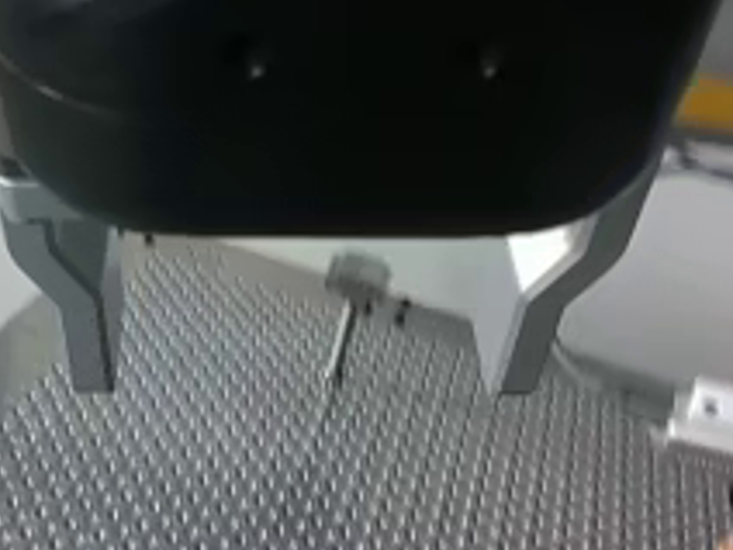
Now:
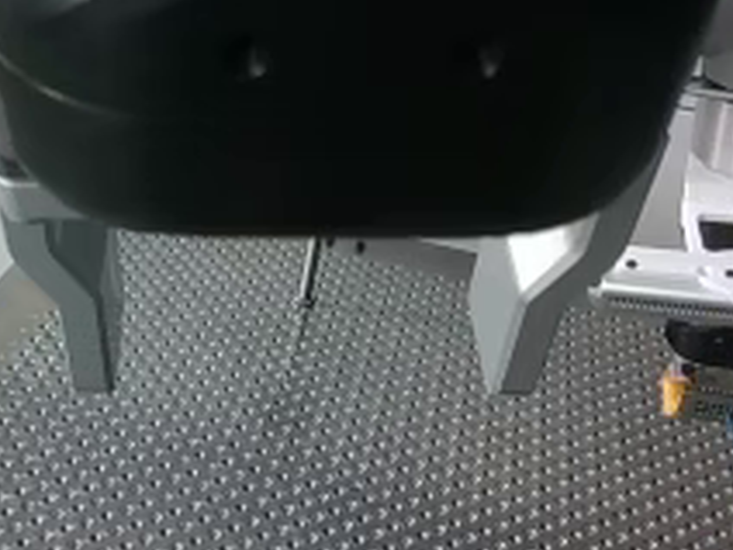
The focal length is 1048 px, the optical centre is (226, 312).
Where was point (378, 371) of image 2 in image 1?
[411, 464]
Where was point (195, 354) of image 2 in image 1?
[206, 428]
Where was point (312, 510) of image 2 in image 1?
out of view
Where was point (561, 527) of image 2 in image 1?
out of view
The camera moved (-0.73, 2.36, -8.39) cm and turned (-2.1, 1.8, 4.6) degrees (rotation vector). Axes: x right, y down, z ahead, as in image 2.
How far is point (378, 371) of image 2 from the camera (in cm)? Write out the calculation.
Match in image 1: (411, 464)
Lens distortion: small
With the camera's turn undone = (411, 464) rotated by (2.1, -1.8, -4.6) degrees = (386, 410)
Disparity in y = 410 - 371 = 39 px
Pixels from centre = 410 - 312 = 98 px
Depth = (focal length * move down - pixels from centre * move ahead) / disparity = (1048 * 2.36 - 98 * (-8.39)) / 39 = (2473.28 - (-822.22)) / 39 = 3295.5 / 39 = 84.5 cm
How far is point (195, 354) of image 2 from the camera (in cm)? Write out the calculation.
Match in image 1: (206, 428)
Lens distortion: small
With the camera's turn undone = (206, 428) rotated by (2.1, -1.8, -4.6) degrees = (181, 392)
Disparity in y = 392 - 354 = 38 px
Pixels from centre = 392 - 312 = 80 px
Depth = (focal length * move down - pixels from centre * move ahead) / disparity = (1048 * 2.36 - 80 * (-8.39)) / 38 = (2473.28 - (-671.2)) / 38 = 3144.48 / 38 = 82.7 cm
